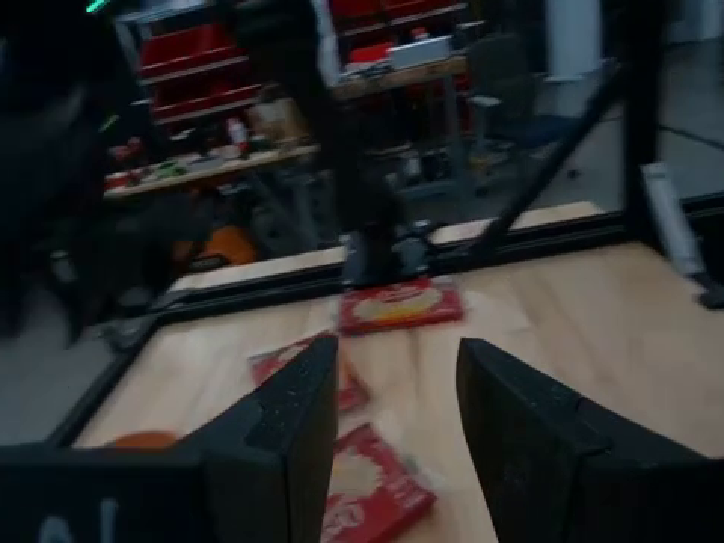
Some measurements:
I'd like the distance from the camera to pixel 211,153.
The camera is 331 cm from pixel 211,153.
Give the depth of pixel 47,119 relative to the camera.
Looks like 23 cm.
Let me know the depth of pixel 306,225.
343 cm from the camera.
What's the distance from my viewpoint to pixel 282,230?
Roughly 347 cm.
What's the z-distance of pixel 220,156 from the camera?
It's about 318 cm away.
What distance is pixel 448,46 from the camera at?
Pixel 448,46 sits about 257 cm away.
Can you tell how far pixel 451,394 is from the camera?
About 49 cm.
need distance pixel 306,225 to pixel 448,46
148 cm
